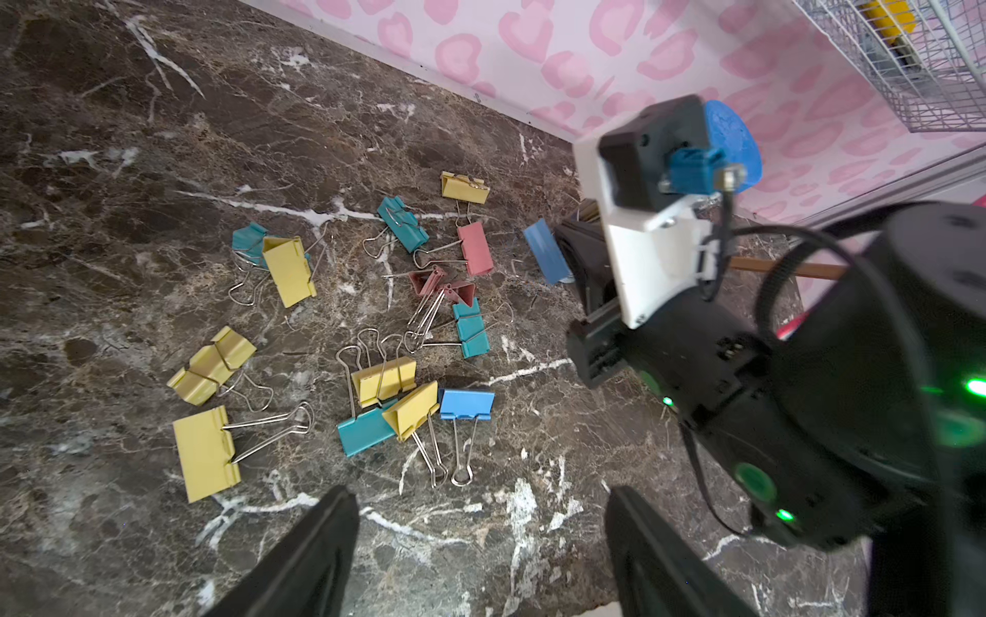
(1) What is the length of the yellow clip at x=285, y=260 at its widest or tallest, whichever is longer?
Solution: around 1.9 inches
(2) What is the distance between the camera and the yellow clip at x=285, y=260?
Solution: around 10.1 inches
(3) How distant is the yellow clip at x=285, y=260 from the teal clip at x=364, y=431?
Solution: around 5.4 inches
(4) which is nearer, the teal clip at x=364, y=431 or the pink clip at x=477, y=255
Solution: the teal clip
